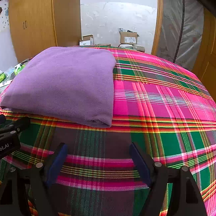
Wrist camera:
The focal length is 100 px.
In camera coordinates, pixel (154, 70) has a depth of thirty centimetres.
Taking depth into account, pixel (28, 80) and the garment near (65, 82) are eight centimetres apart.
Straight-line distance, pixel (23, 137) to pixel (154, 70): thirty-eight centimetres.
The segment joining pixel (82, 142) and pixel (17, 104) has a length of fourteen centimetres.
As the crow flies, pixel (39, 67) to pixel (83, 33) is one hundred thirty-seven centimetres.
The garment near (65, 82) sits fourteen centimetres from the camera.
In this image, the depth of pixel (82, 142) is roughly twelve centimetres.
